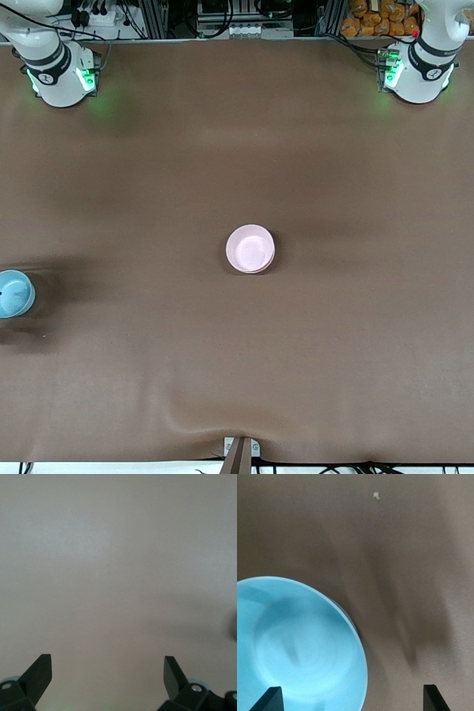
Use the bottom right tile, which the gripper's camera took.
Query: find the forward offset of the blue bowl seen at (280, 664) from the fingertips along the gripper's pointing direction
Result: Looking down the gripper's axis, the fingertips are behind the blue bowl seen at (280, 664) by 3 cm.
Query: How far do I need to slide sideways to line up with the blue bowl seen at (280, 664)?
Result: The left-right offset of the blue bowl seen at (280, 664) with respect to the end effector is 6 cm to the left.
